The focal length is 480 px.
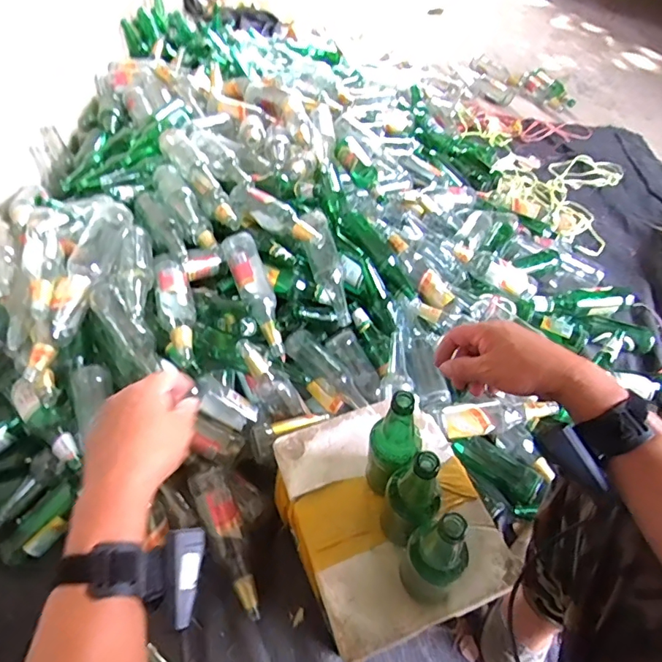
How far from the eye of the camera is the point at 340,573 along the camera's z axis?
65.4cm

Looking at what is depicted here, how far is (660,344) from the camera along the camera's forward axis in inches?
47.27

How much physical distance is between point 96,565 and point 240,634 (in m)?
0.582

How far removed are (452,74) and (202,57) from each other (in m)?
1.053

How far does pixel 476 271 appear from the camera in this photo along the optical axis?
1119 millimetres

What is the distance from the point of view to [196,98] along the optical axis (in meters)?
1.448

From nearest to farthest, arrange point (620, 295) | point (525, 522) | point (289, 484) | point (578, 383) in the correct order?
point (578, 383) → point (289, 484) → point (525, 522) → point (620, 295)

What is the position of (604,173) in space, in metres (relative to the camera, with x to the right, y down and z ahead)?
(0.994, -0.572, 1.733)

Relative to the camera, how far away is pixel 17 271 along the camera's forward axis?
34.55 inches

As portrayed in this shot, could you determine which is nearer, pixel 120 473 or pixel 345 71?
pixel 120 473

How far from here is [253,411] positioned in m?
0.940

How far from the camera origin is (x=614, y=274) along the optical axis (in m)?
1.378

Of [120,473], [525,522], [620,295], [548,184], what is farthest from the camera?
[548,184]

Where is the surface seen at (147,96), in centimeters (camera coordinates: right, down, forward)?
(-54.0, -68.8, 140.2)

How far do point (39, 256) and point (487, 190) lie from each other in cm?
127.6

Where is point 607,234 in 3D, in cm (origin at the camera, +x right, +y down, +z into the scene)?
(89.2, -31.0, 153.9)

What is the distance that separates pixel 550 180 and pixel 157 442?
1.691 metres

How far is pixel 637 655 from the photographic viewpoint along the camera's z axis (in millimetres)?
416

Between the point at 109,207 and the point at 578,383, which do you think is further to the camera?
the point at 109,207

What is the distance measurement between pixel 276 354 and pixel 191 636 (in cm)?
50.7

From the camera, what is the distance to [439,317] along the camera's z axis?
1.061 meters

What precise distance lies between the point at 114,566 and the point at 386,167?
117.9 centimetres
